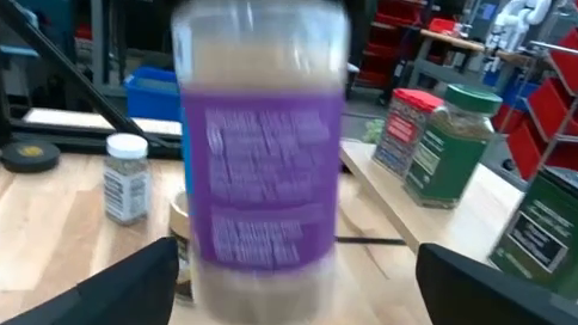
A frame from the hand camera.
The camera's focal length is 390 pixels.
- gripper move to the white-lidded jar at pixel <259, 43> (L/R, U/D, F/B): Left: 0.011 m, then up: 0.056 m, then back: 0.000 m.
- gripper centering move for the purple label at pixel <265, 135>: Left: 0.010 m, then up: 0.035 m.
